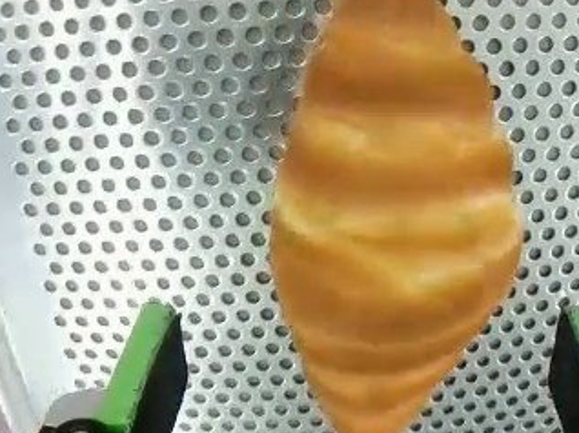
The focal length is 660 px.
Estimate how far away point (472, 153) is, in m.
0.159
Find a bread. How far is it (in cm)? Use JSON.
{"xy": [396, 235], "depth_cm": 15.5}
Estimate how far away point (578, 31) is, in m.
0.190
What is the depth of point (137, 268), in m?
0.199
